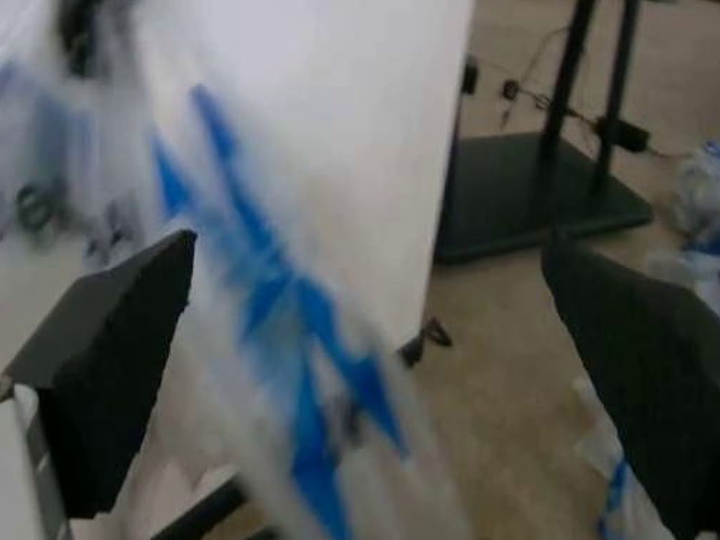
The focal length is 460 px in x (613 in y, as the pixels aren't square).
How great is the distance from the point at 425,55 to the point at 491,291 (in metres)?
0.585

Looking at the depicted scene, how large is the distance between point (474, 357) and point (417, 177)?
0.368 m

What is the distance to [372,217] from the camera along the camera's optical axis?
67.1cm

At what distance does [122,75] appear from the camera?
12.75 inches

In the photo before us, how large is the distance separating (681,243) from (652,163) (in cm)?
44.8

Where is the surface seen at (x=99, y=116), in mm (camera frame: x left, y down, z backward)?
(193, -86, -328)

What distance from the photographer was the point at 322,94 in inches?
20.52

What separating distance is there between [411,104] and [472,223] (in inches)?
24.20

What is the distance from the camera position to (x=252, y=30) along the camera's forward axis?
432 mm

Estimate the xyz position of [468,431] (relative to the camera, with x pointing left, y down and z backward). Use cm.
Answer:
(-19.2, 21.3, -83.9)

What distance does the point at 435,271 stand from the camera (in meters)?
1.138

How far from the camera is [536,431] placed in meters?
0.849

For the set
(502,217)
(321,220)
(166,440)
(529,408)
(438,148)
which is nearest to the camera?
(166,440)

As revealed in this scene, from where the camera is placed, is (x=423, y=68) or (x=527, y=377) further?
(x=527, y=377)

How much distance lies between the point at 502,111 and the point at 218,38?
64.87 inches

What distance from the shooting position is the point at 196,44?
39.7 cm

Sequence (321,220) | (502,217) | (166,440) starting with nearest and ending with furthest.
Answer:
1. (166,440)
2. (321,220)
3. (502,217)

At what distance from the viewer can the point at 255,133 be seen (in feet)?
1.560

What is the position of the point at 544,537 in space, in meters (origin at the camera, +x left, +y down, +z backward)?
(-0.278, 0.301, -0.722)

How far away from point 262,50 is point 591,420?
2.473ft

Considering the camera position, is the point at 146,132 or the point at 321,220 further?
the point at 321,220

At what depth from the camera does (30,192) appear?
1.064 ft

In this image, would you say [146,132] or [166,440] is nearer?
[146,132]
